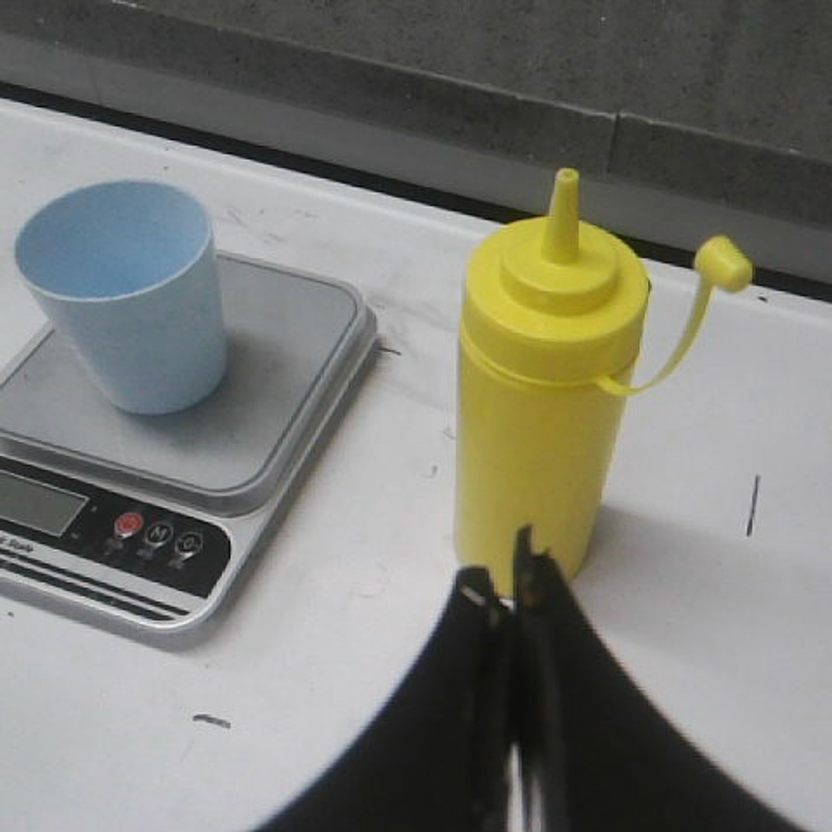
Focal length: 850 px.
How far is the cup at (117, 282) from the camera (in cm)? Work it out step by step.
True size ≈ 9.8 cm
Edge pixels: (105, 182), (135, 413)
Size in the image = √((135 - 105)² + (413 - 182)²) = 233 px
Depth = focal length × true size / size in the image = 850 × 9.8 / 233 = 35.8 cm
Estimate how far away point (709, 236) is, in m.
0.525
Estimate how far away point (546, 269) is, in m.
0.257
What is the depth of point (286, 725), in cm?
33.4
